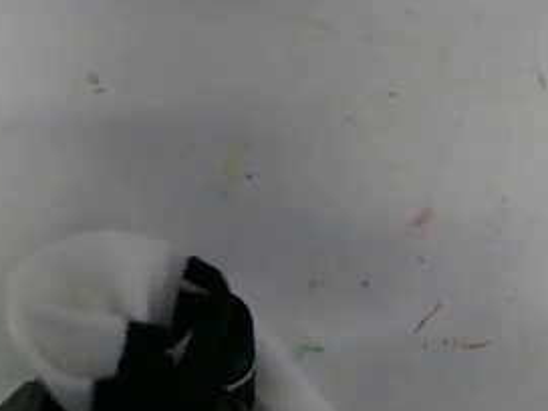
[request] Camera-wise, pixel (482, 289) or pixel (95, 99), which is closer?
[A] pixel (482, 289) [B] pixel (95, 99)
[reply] B
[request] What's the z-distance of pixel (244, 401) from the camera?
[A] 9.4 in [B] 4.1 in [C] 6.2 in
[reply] C
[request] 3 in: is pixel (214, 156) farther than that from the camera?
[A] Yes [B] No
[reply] A
